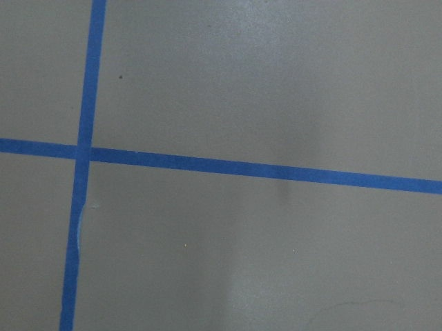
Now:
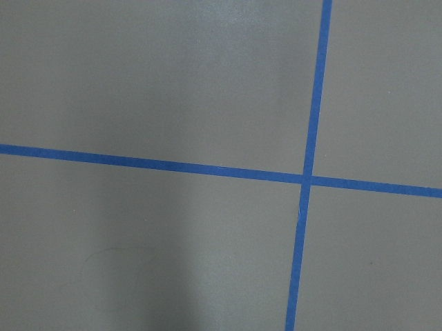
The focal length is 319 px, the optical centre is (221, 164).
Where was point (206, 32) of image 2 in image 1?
out of view
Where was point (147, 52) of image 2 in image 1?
[391, 26]
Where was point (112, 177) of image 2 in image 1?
[343, 202]
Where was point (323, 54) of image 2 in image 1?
out of view
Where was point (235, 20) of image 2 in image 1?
out of view
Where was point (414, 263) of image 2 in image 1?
out of view
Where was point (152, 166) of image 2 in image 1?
[397, 186]
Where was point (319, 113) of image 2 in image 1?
out of view
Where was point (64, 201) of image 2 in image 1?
[276, 236]
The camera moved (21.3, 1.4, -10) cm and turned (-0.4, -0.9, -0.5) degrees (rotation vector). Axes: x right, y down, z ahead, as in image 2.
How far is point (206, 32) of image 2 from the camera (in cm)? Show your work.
In image 1: out of view, so can't triangulate
Estimated depth ≈ 34.1 cm
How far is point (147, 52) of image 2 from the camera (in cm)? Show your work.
In image 1: (391, 26)
Lens distortion: small
Corrected for the turn = (391, 26) rotated by (0.4, 0.9, 0.5) degrees = (399, 24)
Disparity in x = 399 - 147 = 252 px
Pixels from centre = 399 - 221 = 178 px
Depth = (focal length · move right - pixels from centre · move ahead) / disparity = (319 · 21.3 - 178 · (-10)) / 252 = (6794.7 - (-1780)) / 252 = 8574.7 / 252 = 34.0 cm
